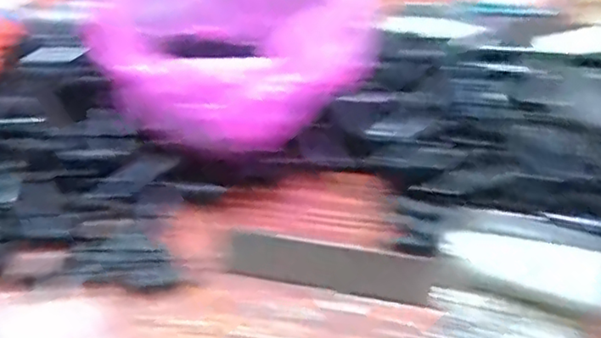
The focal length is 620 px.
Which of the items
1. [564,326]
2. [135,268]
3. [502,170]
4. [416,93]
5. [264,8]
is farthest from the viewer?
[264,8]

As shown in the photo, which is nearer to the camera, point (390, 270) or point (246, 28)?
point (390, 270)

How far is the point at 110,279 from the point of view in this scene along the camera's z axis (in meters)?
0.489

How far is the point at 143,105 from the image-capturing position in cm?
56.2

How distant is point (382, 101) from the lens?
0.636 m

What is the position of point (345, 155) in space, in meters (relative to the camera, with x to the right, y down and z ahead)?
(0.043, -0.013, 0.603)

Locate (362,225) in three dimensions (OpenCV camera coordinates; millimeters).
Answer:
(55, 50, 545)

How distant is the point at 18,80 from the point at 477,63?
463 millimetres

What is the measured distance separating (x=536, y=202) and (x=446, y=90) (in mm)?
156

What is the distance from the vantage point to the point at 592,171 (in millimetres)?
535

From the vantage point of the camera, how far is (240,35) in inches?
29.16

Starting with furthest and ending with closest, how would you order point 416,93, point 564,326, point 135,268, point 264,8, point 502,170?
point 264,8
point 416,93
point 502,170
point 135,268
point 564,326

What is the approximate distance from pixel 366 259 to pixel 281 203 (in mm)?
108

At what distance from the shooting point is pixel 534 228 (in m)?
0.511

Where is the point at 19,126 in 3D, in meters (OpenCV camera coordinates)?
(-0.258, -0.039, 0.566)

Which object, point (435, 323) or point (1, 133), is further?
point (1, 133)

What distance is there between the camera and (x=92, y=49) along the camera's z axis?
26.38 inches

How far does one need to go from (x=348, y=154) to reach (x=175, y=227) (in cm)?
18.3

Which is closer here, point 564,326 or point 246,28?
point 564,326

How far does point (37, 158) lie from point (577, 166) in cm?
47.6

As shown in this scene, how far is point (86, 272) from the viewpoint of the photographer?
48.8 centimetres

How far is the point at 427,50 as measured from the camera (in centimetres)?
68.1

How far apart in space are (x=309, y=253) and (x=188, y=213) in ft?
0.387
